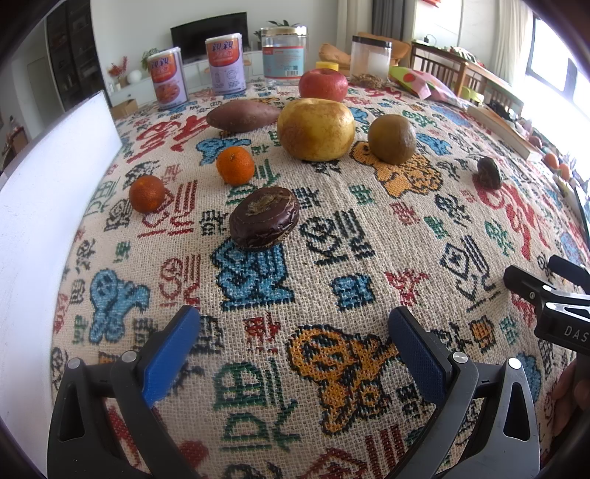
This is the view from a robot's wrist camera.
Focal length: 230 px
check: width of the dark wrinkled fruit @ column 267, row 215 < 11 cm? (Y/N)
Y
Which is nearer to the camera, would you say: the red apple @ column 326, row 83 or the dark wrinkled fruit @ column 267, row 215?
The dark wrinkled fruit
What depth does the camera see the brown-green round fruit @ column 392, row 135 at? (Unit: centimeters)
17 cm
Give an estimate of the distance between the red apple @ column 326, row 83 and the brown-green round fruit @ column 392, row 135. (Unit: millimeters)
132 mm
